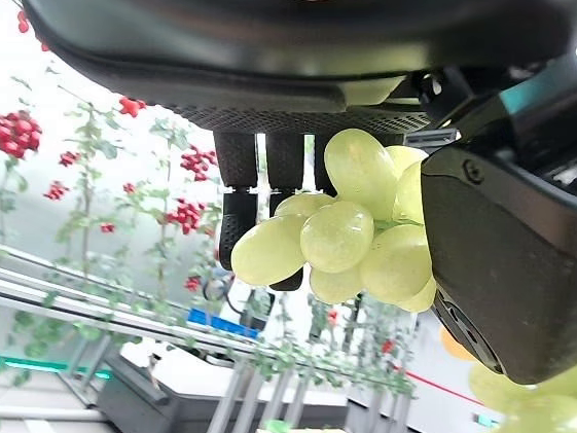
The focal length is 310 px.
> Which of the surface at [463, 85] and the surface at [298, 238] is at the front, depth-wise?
surface at [463, 85]
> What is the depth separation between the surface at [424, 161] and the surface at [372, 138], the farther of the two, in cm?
2.5
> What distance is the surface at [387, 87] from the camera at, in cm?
6.2
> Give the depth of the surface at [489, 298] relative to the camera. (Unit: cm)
7.2
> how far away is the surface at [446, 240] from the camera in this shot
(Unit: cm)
7.9
